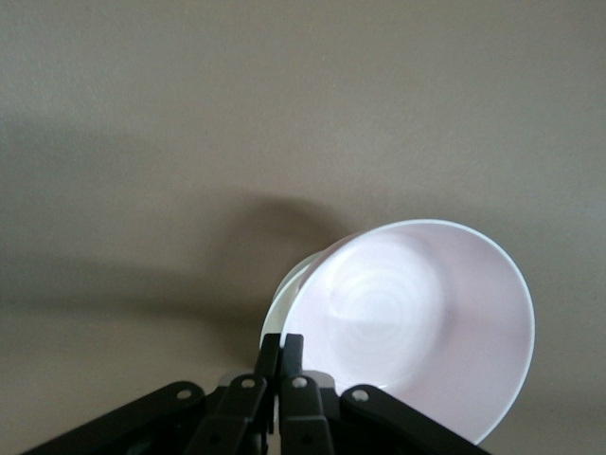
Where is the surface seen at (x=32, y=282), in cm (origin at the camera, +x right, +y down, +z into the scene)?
(-16.0, 3.0, 21.3)

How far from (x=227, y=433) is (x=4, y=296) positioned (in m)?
0.198

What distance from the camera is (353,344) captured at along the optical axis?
0.696 ft

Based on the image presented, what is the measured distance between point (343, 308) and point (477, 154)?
14.6 cm

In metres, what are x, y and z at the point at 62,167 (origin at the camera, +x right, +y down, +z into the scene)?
(-0.138, -0.036, 0.205)

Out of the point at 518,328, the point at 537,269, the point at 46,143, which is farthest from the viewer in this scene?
the point at 537,269

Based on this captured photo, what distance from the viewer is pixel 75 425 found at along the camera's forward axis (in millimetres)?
232

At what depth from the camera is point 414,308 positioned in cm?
21.3

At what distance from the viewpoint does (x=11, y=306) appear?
0.699ft

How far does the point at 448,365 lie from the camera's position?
0.662 feet

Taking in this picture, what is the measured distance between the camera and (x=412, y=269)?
0.209m

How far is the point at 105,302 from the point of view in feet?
0.731

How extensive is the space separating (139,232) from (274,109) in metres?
0.110

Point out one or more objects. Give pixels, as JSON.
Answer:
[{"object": "white bowl", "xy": [282, 301]}]

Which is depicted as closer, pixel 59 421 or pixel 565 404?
pixel 59 421

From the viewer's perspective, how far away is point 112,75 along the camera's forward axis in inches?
7.95

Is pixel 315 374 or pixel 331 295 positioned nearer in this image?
pixel 315 374

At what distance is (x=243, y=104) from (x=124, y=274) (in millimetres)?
125
